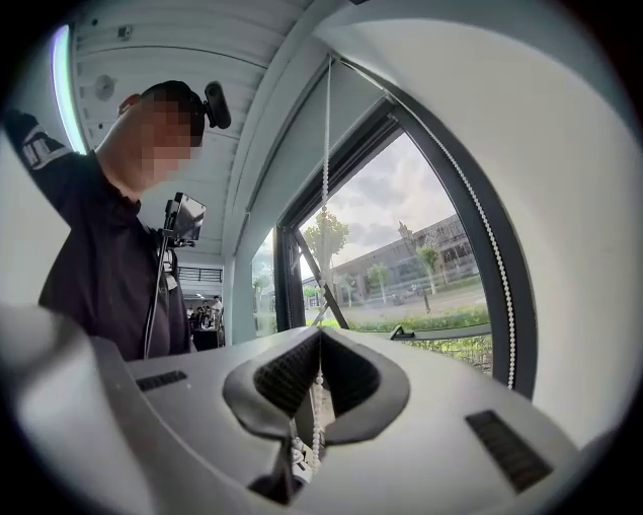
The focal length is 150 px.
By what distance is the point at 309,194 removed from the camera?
0.71m

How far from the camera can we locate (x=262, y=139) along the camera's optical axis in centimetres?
104.8

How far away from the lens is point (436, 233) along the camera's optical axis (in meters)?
0.46

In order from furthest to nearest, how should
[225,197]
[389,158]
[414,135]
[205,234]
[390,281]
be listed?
[205,234] → [225,197] → [390,281] → [389,158] → [414,135]

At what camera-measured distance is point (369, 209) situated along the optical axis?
1.960ft

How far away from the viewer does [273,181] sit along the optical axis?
1.08 m

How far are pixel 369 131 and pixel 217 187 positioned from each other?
6.969 feet

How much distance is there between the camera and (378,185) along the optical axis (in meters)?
0.54

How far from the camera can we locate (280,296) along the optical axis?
0.86m

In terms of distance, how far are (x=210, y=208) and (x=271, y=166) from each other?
5.286 ft

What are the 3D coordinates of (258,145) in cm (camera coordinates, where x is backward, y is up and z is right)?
(-110.3, 97.7, -54.9)

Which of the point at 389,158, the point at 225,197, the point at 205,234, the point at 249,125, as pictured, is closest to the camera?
the point at 389,158

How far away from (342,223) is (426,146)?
478 millimetres

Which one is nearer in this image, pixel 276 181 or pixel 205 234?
pixel 276 181

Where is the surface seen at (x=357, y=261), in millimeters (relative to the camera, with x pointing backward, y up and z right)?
(-725, -17, 175)

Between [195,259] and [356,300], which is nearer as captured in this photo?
[356,300]

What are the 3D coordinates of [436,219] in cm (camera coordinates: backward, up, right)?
(-43.4, 12.6, 38.6)

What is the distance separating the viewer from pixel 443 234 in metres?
0.45

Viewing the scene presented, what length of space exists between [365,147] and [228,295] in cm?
372.7

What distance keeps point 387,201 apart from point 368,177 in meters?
0.13

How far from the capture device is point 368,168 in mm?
547

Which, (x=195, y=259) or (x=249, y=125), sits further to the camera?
(x=195, y=259)

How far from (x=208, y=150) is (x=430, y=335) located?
2.35m
